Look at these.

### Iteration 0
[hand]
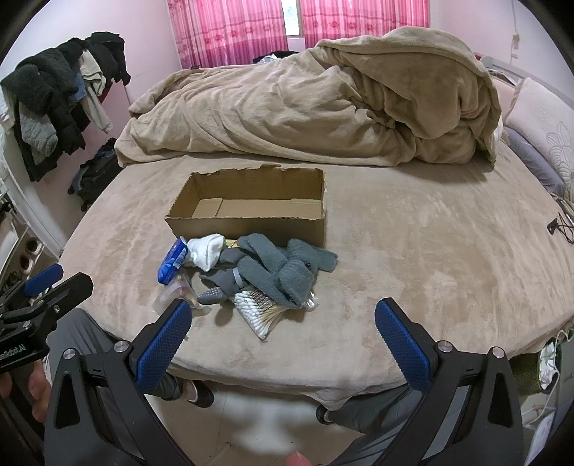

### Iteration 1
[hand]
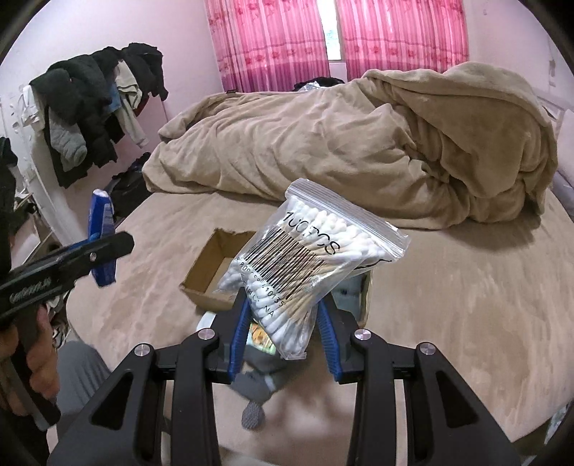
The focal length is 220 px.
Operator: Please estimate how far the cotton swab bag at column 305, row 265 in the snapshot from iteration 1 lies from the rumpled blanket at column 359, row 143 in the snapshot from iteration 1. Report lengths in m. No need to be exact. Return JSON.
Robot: {"value_m": 0.34}
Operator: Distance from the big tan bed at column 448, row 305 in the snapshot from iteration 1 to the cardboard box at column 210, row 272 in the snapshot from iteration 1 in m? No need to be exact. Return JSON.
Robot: {"value_m": 0.40}
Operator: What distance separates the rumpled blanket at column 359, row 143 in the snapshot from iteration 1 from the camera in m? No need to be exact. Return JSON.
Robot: {"value_m": 0.37}
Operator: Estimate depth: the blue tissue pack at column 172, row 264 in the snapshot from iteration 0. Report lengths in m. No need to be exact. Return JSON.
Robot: {"value_m": 0.29}
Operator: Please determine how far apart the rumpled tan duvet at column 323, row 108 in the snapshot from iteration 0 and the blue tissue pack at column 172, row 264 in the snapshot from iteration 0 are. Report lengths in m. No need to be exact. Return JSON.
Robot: {"value_m": 0.42}
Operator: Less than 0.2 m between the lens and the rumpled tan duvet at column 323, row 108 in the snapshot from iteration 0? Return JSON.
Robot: {"value": false}
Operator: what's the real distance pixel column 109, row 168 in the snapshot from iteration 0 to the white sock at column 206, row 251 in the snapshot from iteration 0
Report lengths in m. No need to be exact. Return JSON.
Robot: {"value_m": 1.45}
